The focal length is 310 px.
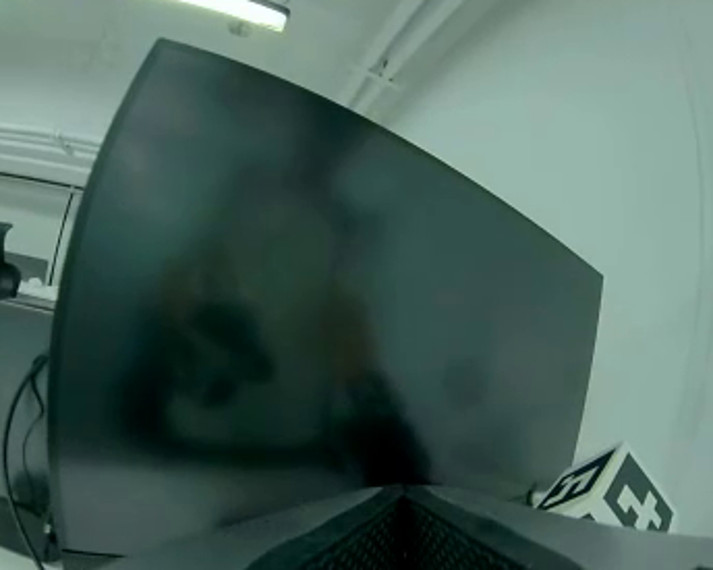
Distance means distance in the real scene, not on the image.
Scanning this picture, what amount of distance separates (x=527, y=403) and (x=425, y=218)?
0.818ft

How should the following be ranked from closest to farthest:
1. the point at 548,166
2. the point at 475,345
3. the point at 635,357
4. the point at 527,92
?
the point at 475,345, the point at 635,357, the point at 548,166, the point at 527,92

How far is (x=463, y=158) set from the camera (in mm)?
1490

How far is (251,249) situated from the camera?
203 millimetres

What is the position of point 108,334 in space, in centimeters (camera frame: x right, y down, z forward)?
(-14.8, 2.4, 16.3)

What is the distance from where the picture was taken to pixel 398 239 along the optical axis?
0.251 m

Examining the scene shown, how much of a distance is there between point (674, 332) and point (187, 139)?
32.04 inches

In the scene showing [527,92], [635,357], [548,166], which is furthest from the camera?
[527,92]

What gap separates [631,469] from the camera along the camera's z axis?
0.121m

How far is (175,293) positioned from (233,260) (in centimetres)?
4.1

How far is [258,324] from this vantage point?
0.202 m

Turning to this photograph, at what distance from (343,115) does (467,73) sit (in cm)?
199.9

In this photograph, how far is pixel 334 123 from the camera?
23.2 centimetres

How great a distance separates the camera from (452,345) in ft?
0.889

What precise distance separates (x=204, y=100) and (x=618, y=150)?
99.9cm

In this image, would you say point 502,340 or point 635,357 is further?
point 635,357

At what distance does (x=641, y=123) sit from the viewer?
0.628 m

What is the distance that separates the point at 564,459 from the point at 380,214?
0.444m

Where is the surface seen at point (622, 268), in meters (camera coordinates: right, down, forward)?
(0.637, -0.063, 0.604)

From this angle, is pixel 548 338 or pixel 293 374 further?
pixel 548 338

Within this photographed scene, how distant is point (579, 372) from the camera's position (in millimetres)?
375

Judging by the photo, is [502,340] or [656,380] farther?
[656,380]

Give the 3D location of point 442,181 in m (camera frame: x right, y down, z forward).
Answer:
(0.075, -0.095, 0.274)
